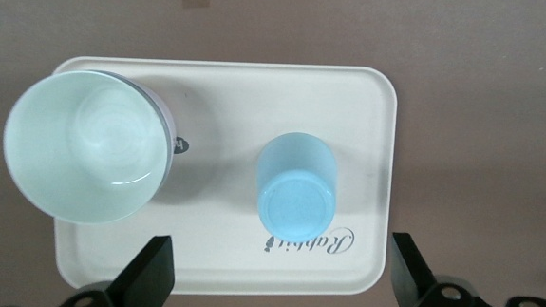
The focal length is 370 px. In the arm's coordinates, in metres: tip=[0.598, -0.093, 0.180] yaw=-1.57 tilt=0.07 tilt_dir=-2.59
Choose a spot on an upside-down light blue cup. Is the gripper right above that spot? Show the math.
Upside-down light blue cup: pixel (296, 198)
Spot straight below the gripper: (287, 158)
Gap right in the picture ≈ 0.006 m
Gap up in the picture ≈ -0.022 m
Picture right, in the arm's axes = (cos(yaw), sin(yaw)) = (cos(-1.57), sin(-1.57)) = (0.001, -1.000)
Picture up, in the arm's axes = (-sin(yaw), cos(yaw)) = (1.000, 0.001)
Move = gap right × picture right + gap up × picture up = 0.006 × (0.001, -1.000) + (-0.022) × (1.000, 0.001) = (-0.022, -0.006) m
Target = tip + move = (0.598, -0.093) + (-0.022, -0.006) = (0.576, -0.099) m
Length of the move = √((-0.022)² + (-0.006)²) = 0.023 m
Lined up (within 0.02 m)? 0.023 ≥ 0.02, so no
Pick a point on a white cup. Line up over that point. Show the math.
White cup: pixel (87, 145)
Spot straight below the gripper: (287, 158)
Gap right in the picture ≈ -0.173 m
Gap up in the picture ≈ 0.005 m
Picture right, in the arm's axes = (cos(yaw), sin(yaw)) = (cos(-1.57), sin(-1.57)) = (0.001, -1.000)
Picture up, in the arm's axes = (-sin(yaw), cos(yaw)) = (1.000, 0.001)
Move = gap right × picture right + gap up × picture up = -0.173 × (0.001, -1.000) + 0.005 × (1.000, 0.001) = (0.005, 0.173) m
Target = tip + move = (0.598, -0.093) + (0.005, 0.173) = (0.603, 0.080) m
Length of the move = √(0.005² + 0.173²) = 0.173 m
Lined up before moving (within 0.02 m)? 0.173 ≥ 0.02, so no
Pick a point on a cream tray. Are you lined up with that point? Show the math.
Cream tray: pixel (285, 88)
Spot straight below the gripper: (287, 158)
Gap right in the picture ≈ -0.002 m
Gap up in the picture ≈ 0.048 m
Picture right, in the arm's axes = (cos(yaw), sin(yaw)) = (cos(-1.57), sin(-1.57)) = (0.001, -1.000)
Picture up, in the arm's axes = (-sin(yaw), cos(yaw)) = (1.000, 0.001)
Move = gap right × picture right + gap up × picture up = -0.002 × (0.001, -1.000) + 0.048 × (1.000, 0.001) = (0.048, 0.002) m
Target = tip + move = (0.598, -0.093) + (0.048, 0.002) = (0.646, -0.091) m
Length of the move = √(0.048² + 0.002²) = 0.048 m
Lined up (within 0.02 m)? 0.048 ≥ 0.02, so no
